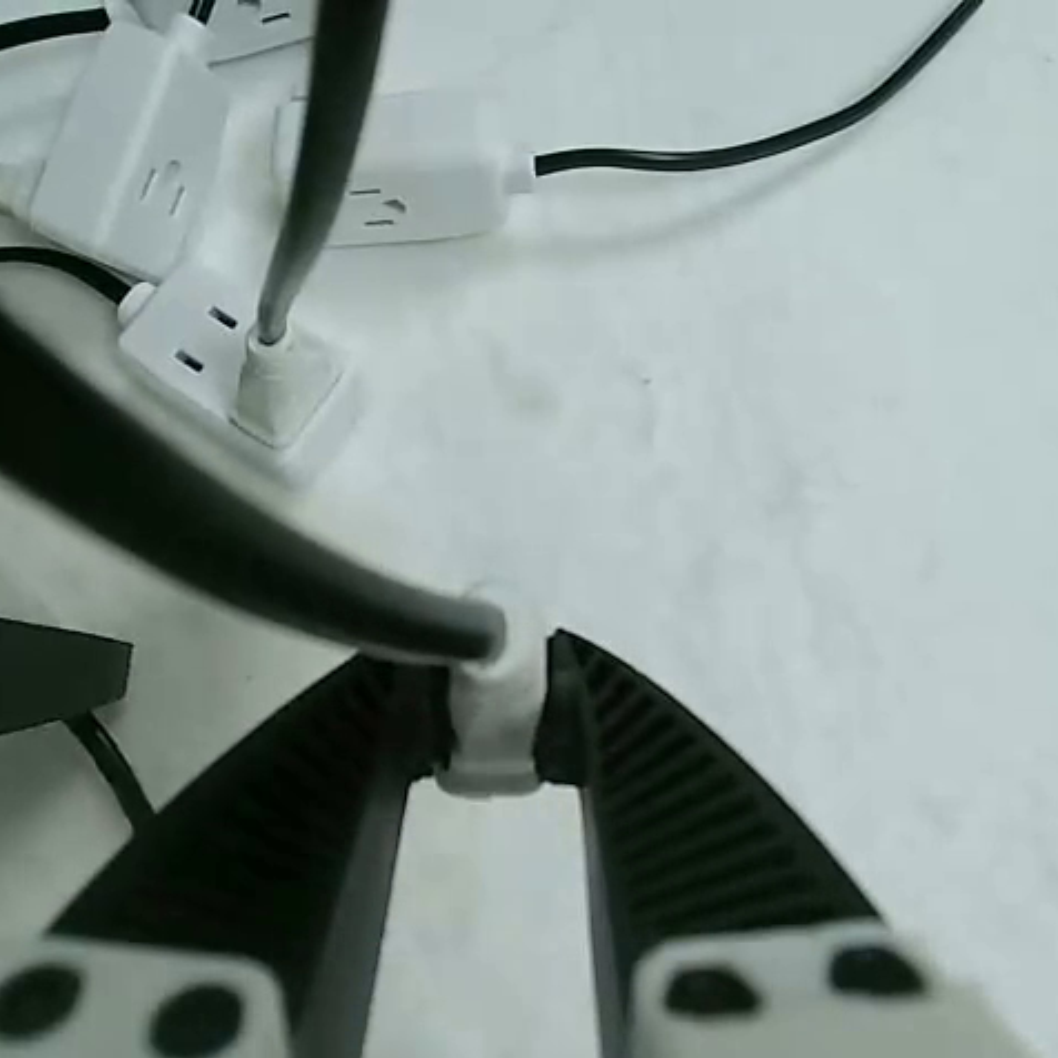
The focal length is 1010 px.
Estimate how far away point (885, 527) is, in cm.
22.3
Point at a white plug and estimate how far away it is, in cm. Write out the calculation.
Pixel: (483, 730)
Edge pixels: (449, 691), (542, 698)
Size in pixels = √((542 − 449)² + (698 − 691)²) = 93 px
Real size ≈ 1.1 cm
Depth = focal length × real size / size in pixels = 1010 × 1.1 / 93 = 11.9 cm
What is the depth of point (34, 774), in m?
0.217
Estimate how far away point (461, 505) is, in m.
0.227
